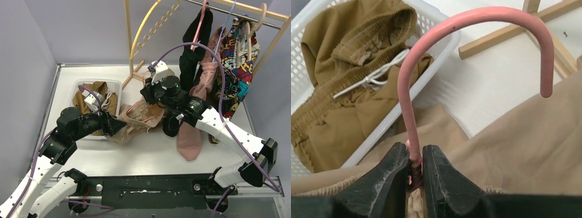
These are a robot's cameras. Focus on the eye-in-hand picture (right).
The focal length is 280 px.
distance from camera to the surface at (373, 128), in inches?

15.4

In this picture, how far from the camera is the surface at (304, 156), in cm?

42.4

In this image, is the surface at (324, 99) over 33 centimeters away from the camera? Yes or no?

yes

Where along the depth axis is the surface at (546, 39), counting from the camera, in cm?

9.5

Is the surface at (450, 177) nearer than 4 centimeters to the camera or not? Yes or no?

no

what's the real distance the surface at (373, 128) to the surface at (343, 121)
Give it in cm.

4.9

